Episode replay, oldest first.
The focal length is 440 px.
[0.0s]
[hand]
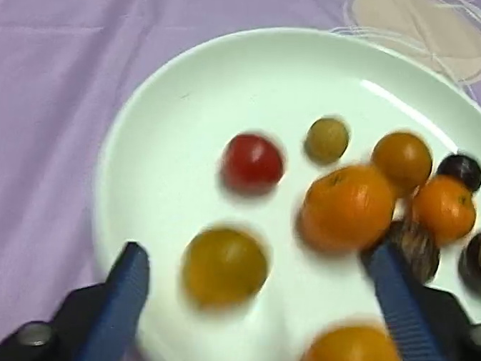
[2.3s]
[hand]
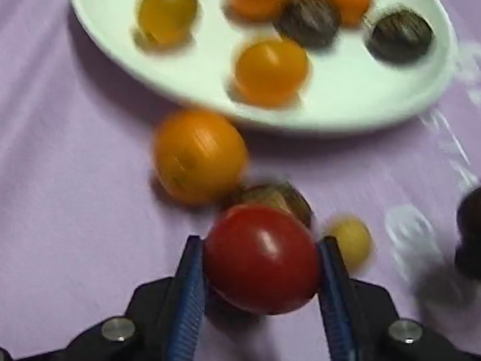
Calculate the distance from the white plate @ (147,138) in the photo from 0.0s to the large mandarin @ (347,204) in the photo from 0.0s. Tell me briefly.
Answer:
10.6 centimetres
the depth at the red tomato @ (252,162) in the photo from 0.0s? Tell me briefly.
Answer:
About 21.8 centimetres from the camera.
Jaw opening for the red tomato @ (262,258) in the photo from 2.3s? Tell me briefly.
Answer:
2.8 centimetres or so.
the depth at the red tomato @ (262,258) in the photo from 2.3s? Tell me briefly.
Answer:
I'd say 10.1 centimetres.
